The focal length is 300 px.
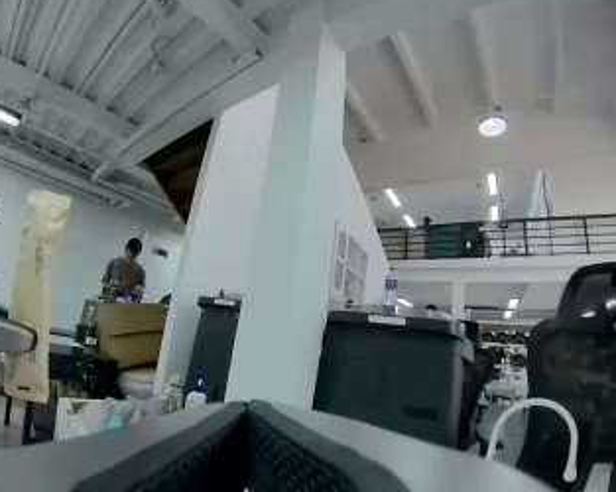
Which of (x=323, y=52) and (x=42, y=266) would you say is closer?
(x=42, y=266)

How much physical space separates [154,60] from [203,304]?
1.79m

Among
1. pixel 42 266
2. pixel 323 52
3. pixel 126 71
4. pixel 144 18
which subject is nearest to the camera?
pixel 42 266

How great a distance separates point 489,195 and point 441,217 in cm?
109.5

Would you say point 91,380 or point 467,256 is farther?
point 467,256

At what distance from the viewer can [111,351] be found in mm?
1572

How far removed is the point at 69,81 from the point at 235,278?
7.422ft

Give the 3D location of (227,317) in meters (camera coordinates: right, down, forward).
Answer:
(-0.393, 0.360, 1.408)

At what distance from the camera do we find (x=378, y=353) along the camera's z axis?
1.05m

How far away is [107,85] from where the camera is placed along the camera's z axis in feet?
6.50

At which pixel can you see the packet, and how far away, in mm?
(36, 296), 214 mm

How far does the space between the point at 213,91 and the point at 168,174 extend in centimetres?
152.1

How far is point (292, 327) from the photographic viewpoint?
36.69 inches

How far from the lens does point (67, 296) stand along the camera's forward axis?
3.02 metres

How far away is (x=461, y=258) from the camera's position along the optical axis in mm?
5778

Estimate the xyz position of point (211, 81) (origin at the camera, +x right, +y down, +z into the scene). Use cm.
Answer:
(-61.2, -112.5, 179.1)

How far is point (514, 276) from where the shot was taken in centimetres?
518.8

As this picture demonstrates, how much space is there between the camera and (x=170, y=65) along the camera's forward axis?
6.096ft
